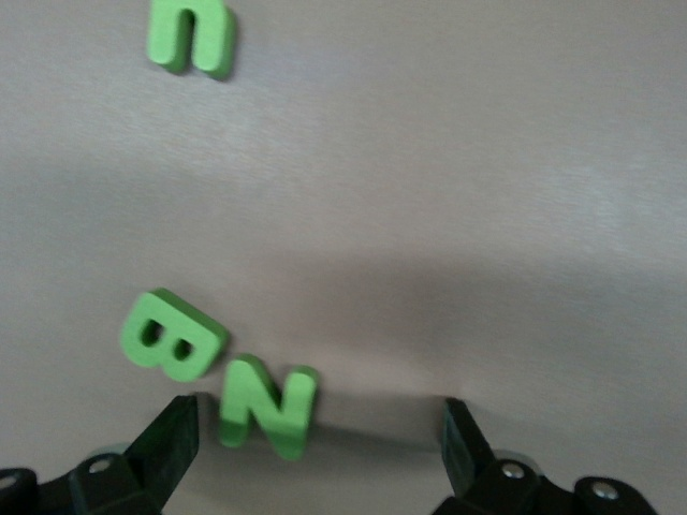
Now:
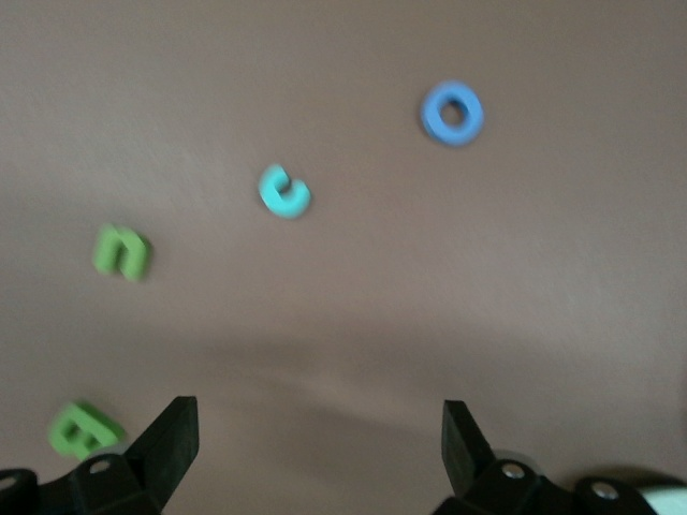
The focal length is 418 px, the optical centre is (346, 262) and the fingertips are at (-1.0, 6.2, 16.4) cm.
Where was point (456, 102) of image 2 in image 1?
out of view
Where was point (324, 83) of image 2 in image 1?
out of view
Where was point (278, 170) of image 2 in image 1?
out of view
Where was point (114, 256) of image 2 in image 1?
[184, 33]
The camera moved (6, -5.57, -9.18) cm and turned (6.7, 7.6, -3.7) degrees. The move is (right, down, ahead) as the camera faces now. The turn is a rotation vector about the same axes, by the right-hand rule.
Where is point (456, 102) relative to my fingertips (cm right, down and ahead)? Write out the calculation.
Same point in image 1: out of view, so can't triangulate
Depth by eye ≈ 23.8 cm
Right of the camera = (x − centre x) × depth / focal length = (456 − 346) × 23.8 / 418 = 6.3 cm
Down from the camera = (y − centre y) × depth / focal length = (102 − 262) × 23.8 / 418 = -9.1 cm
From the fingertips = (right, down, depth) − fingertips = (6.3, -9.1, 23.8) − (-1.0, 6.2, 16.4) = (7.3, -15.3, 7.4) cm
Between the fingers? no
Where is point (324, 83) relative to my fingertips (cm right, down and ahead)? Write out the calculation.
Same point in image 1: out of view, so can't triangulate
Depth by eye ≈ 23.2 cm
Right of the camera = (x − centre x) × depth / focal length = (324 − 346) × 23.2 / 418 = -1.2 cm
Down from the camera = (y − centre y) × depth / focal length = (83 − 262) × 23.2 / 418 = -9.9 cm
From the fingertips = (right, down, depth) − fingertips = (-1.2, -9.9, 23.2) − (-1.0, 6.2, 16.4) = (-0.2, -16.1, 6.8) cm
Between the fingers? no
